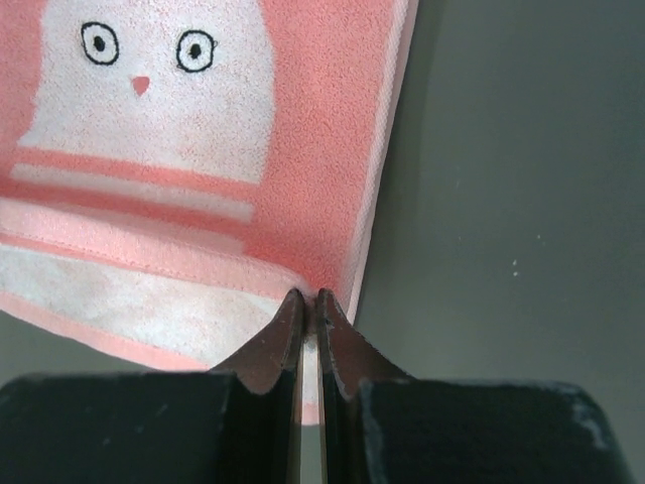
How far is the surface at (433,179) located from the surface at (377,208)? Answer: Roughly 2.9 cm.
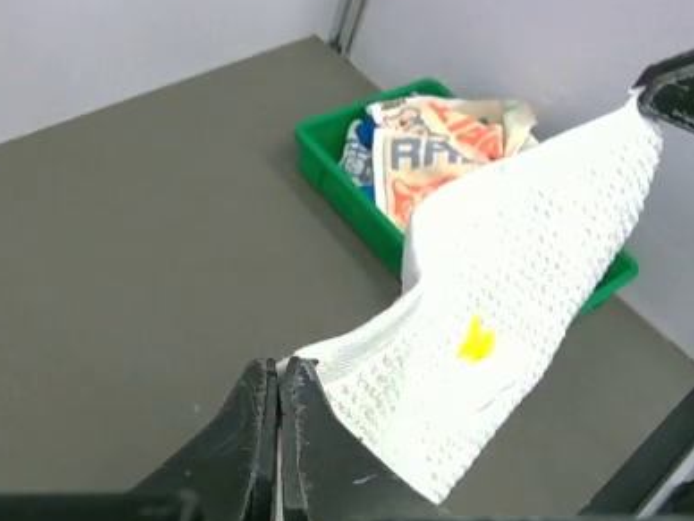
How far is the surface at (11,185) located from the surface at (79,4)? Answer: Roughly 21.1 cm.
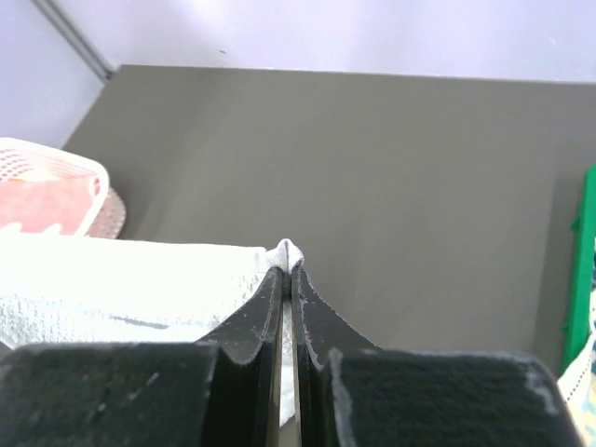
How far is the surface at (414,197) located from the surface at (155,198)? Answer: Roughly 41.3 cm.
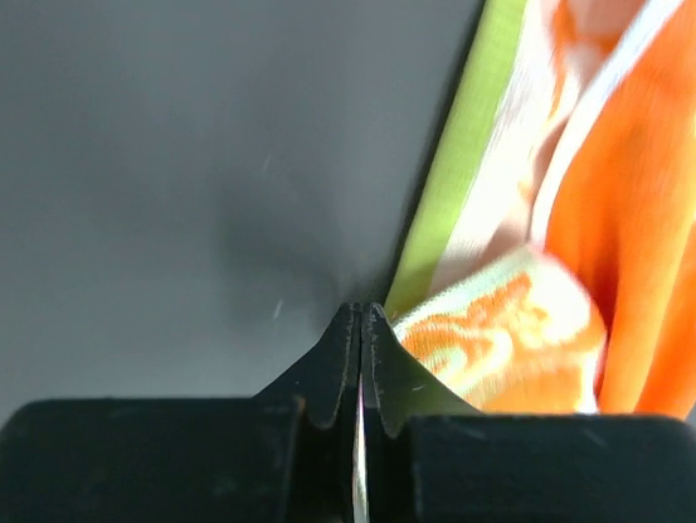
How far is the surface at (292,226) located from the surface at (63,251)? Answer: Roughly 5.8 cm.
